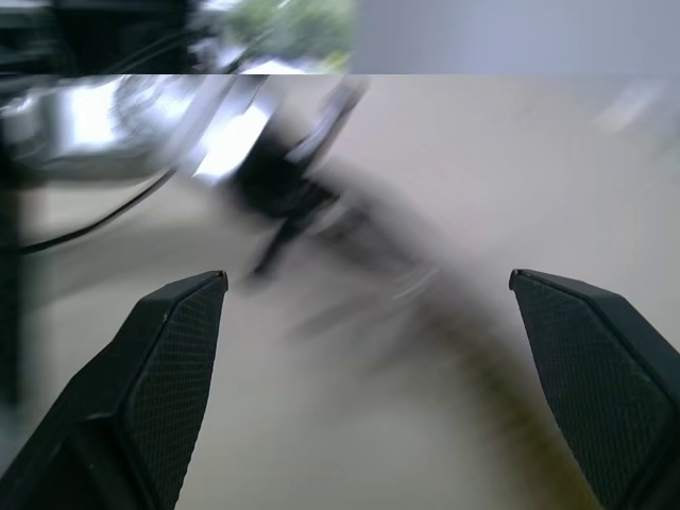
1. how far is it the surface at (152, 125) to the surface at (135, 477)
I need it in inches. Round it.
8 in.
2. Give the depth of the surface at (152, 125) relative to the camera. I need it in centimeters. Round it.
23 cm.
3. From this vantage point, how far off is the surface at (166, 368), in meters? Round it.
0.07 m.
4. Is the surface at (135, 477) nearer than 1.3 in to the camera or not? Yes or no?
No.
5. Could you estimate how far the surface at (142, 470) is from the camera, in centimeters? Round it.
6 cm.
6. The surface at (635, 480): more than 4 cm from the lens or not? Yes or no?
Yes.
